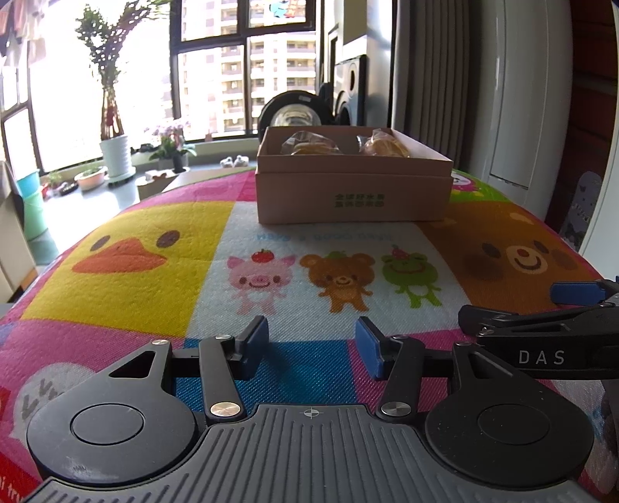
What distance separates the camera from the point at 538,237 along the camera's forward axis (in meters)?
0.262

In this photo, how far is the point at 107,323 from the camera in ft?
0.516

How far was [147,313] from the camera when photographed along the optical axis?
17.0cm

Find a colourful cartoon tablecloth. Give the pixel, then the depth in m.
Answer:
[155, 271], 0.209 m

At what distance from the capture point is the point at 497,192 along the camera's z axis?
0.380 metres

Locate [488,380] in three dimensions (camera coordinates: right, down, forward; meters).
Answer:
(0.049, 0.035, 0.064)

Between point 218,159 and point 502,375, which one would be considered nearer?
point 502,375

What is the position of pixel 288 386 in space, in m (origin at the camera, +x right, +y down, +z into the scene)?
(-0.011, 0.066, 0.133)

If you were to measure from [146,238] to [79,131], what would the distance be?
327.6cm

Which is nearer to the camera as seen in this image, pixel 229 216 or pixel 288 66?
pixel 229 216

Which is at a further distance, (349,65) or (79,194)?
(79,194)

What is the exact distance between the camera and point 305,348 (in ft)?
0.509

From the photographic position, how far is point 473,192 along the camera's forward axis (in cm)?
36.4

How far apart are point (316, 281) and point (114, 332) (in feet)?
0.481

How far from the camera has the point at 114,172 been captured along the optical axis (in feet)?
6.747

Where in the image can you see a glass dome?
(296,112)

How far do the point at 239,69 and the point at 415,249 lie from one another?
2677mm

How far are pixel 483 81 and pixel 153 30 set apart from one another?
2.797 m

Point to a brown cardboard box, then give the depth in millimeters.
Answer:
[354,194], 266 millimeters

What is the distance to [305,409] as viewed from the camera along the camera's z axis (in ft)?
0.197
